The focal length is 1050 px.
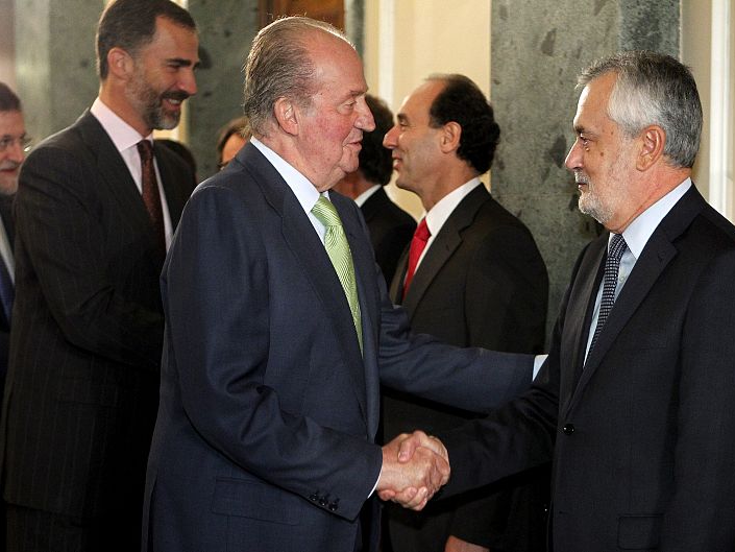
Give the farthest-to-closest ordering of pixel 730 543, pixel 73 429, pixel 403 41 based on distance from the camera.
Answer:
pixel 403 41 > pixel 73 429 > pixel 730 543

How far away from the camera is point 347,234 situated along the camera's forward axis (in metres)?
2.65

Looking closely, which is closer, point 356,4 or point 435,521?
point 435,521

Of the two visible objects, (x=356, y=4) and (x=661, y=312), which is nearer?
(x=661, y=312)

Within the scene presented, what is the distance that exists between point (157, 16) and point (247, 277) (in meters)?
1.67

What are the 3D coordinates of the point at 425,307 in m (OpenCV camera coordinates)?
(0.20, 0.10, 3.51)

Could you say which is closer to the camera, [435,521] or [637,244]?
[637,244]

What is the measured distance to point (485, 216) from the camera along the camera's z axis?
355cm

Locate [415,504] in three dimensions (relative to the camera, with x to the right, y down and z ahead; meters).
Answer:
(0.12, 0.56, 2.58)

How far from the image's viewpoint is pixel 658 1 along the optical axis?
11.3ft

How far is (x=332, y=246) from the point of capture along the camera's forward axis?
2.51 m

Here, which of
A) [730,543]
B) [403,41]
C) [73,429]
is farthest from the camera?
[403,41]

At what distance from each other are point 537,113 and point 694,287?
5.65 feet

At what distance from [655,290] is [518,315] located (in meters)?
1.13

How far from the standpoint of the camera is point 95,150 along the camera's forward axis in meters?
3.32

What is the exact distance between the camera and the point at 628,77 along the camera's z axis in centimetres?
239

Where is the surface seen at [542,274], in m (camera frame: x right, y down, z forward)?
(0.58, 0.00, 3.46)

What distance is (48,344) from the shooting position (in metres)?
3.28

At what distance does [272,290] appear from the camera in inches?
89.9

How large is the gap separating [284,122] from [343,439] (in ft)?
2.47

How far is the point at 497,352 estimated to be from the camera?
10.4 ft

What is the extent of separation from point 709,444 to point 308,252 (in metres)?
0.94

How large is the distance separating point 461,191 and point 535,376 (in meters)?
0.96
